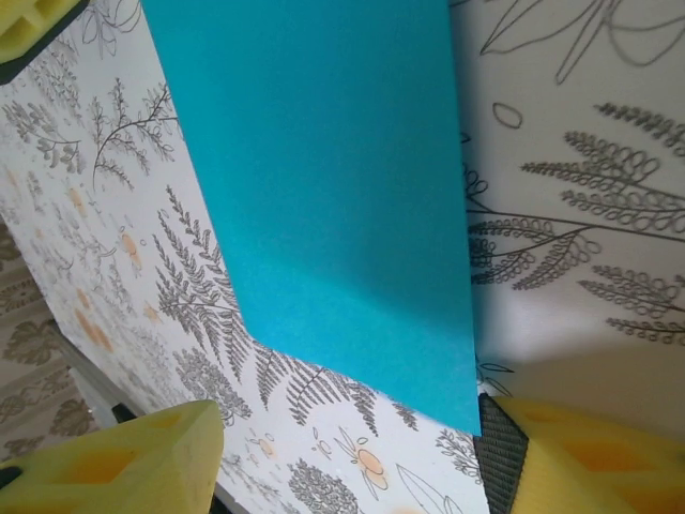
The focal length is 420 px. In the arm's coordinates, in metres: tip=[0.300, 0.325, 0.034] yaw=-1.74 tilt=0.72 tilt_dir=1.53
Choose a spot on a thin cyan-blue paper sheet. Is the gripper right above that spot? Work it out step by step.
Thin cyan-blue paper sheet: at (317, 106)
Where the gripper would land: (401, 366)
Gap right in the picture ≈ -0.025 m
Gap up in the picture ≈ 0.061 m
Picture right, in the arm's axes = (cos(yaw), sin(yaw)) = (cos(-1.74), sin(-1.74)) = (-0.168, -0.986)
Picture up, in the arm's axes = (-sin(yaw), cos(yaw)) = (0.986, -0.168)
Move = gap right × picture right + gap up × picture up = -0.025 × (-0.168, -0.986) + 0.061 × (0.986, -0.168) = (0.064, 0.014) m
Goal = tip + move = (0.300, 0.325) + (0.064, 0.014) = (0.364, 0.339) m
Distance to move = √(0.064² + 0.014²) = 0.066 m
Lined up (within 0.02 m)? 0.066 ≥ 0.02, so no
